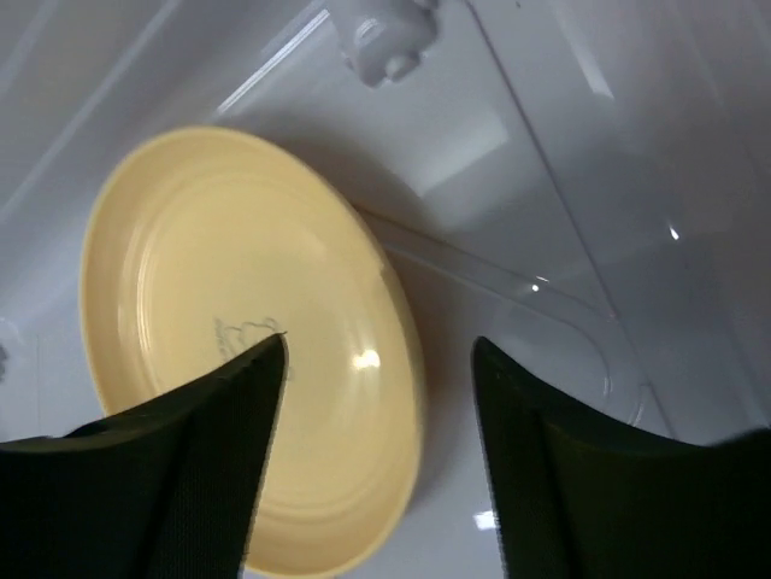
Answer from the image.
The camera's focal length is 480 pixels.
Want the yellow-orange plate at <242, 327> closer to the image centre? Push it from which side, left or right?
left
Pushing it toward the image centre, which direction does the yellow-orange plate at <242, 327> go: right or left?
right
